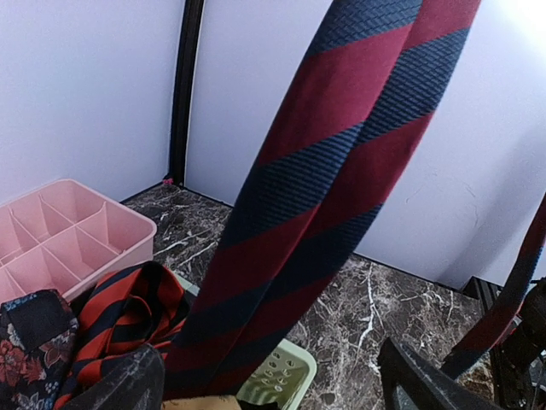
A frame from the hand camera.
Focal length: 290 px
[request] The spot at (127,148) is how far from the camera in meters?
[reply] 0.544
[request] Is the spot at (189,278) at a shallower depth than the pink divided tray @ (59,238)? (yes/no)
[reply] no
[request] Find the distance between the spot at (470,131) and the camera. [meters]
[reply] 0.415
